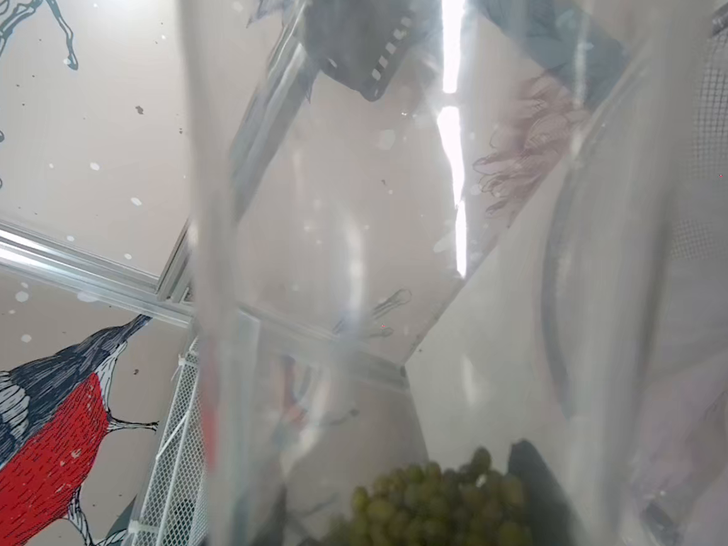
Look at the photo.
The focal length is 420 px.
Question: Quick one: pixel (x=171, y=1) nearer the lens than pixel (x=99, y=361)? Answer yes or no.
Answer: Yes

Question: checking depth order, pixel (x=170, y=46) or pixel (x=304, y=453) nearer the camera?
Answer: pixel (x=304, y=453)

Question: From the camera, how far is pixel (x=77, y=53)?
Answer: Around 48.8 centimetres.

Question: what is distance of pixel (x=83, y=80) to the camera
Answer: Roughly 50.3 centimetres.

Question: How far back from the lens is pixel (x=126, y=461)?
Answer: Somewhere near 50.6 centimetres.

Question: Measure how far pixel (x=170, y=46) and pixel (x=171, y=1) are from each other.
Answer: About 4.7 centimetres, straight-line.

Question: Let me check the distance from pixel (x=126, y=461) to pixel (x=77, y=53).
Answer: About 43.6 centimetres apart.

